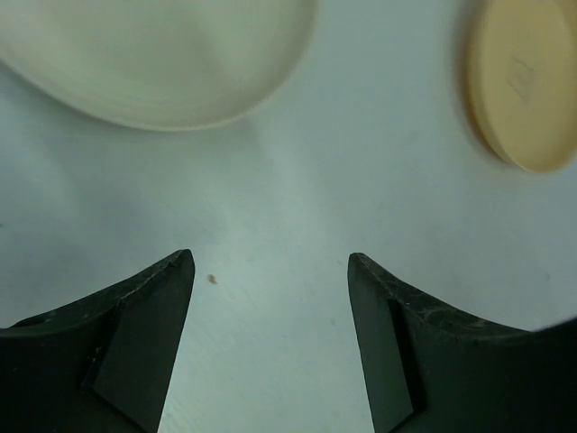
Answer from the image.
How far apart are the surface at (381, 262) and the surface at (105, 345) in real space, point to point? About 25.2 centimetres
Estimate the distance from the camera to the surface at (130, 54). About 20.1 centimetres
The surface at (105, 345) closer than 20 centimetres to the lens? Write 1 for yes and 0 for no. 1
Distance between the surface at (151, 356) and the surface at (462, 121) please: About 33.9 centimetres
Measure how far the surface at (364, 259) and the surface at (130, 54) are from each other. About 17.5 centimetres
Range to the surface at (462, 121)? About 33.4 centimetres
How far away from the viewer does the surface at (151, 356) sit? About 10.5 centimetres
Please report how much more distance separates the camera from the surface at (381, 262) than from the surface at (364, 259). About 16.6 centimetres
